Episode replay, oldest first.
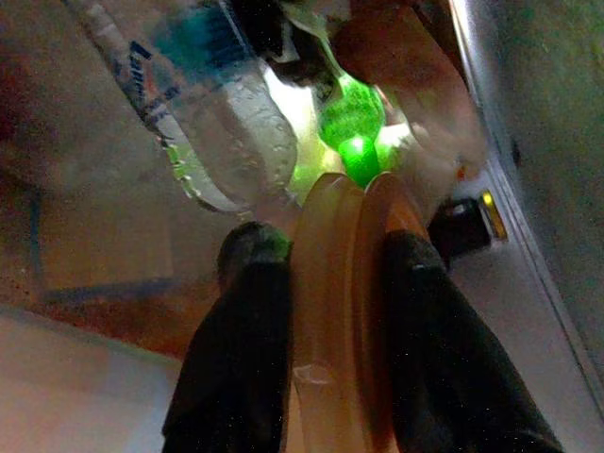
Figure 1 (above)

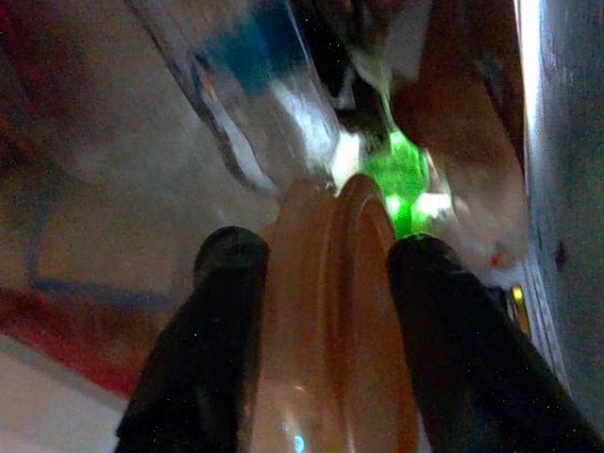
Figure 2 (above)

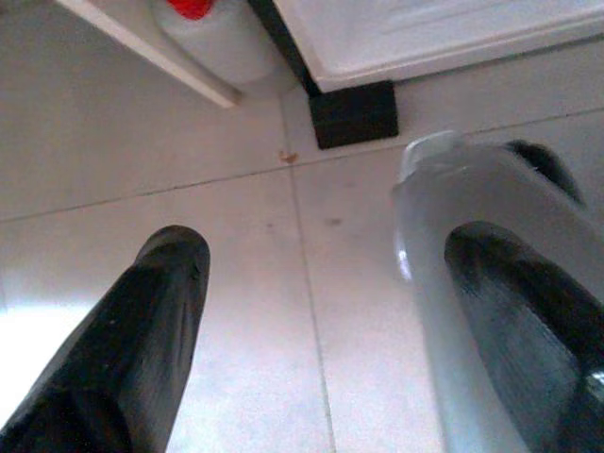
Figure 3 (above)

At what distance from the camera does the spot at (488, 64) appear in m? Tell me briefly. 0.507 meters from the camera.
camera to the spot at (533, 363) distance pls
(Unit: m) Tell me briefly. Maybe 0.068 meters.
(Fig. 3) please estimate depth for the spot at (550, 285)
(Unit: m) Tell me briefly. Somewhere near 0.068 meters.
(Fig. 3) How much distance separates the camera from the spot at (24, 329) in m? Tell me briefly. About 0.632 meters.
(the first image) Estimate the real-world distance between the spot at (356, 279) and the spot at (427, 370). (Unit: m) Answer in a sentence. I'd say 0.023 meters.
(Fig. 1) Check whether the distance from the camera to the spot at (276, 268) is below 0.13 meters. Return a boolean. true
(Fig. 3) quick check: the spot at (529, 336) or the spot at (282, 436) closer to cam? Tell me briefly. The spot at (529, 336), it seems.
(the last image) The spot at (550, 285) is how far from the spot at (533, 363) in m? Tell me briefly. Roughly 0.014 meters.
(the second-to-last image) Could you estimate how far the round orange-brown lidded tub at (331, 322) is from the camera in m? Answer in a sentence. That's 0.091 meters.
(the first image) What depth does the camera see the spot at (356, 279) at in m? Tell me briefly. 0.078 meters or so.
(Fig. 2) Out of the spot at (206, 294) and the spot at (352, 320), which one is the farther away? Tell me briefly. The spot at (352, 320), by depth.
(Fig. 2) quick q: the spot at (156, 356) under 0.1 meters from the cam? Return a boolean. true
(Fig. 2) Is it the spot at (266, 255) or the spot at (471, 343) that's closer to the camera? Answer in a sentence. The spot at (471, 343) is closer.
